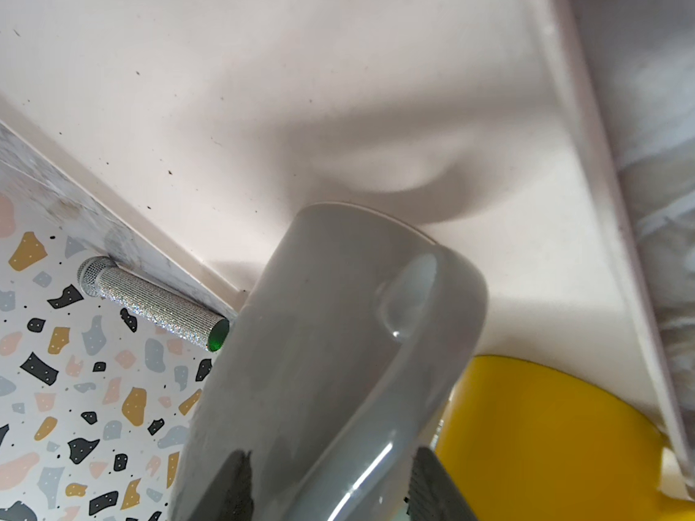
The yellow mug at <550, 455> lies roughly 9.9 cm from the fingertips.
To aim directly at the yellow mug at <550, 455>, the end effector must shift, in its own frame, down.
